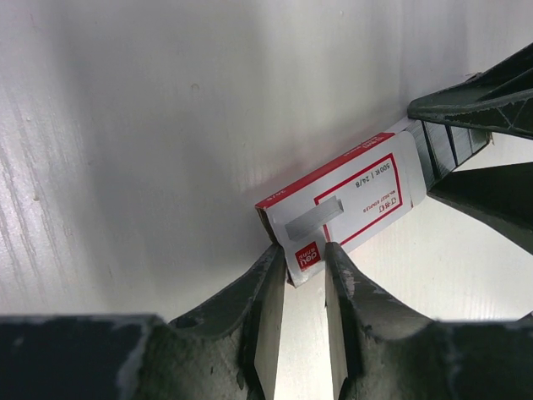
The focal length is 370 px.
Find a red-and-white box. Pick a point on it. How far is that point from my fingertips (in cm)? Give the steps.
Where the fingertips would meet: pixel (302, 250), depth: about 14.9 cm
Red-and-white box: pixel (339, 205), depth: about 14.8 cm
Forward = object depth - fingertip depth = 14.8 - 14.9 = -0.1 cm
Right of the fingertips: about 1.5 cm
Down from the fingertips: about -1.8 cm
Total distance = sqrt(forward^2 + right^2 + down^2) = sqrt((-0.1)^2 + 1.5^2 + (-1.8)^2) = 2.3 cm
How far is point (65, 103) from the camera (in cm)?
10.2
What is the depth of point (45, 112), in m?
0.100
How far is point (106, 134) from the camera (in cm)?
10.9
